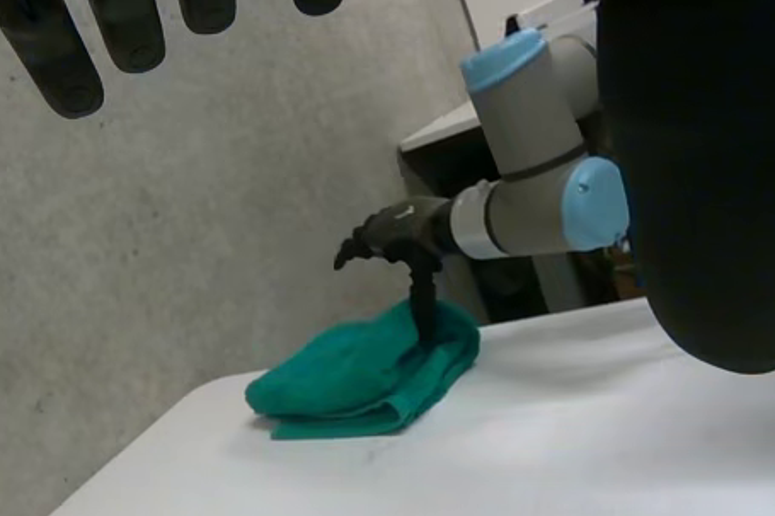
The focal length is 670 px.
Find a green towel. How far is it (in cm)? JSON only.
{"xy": [361, 378], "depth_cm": 58.5}
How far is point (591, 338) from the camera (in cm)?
62.1
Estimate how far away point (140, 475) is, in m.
0.730
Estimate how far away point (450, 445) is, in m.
0.541
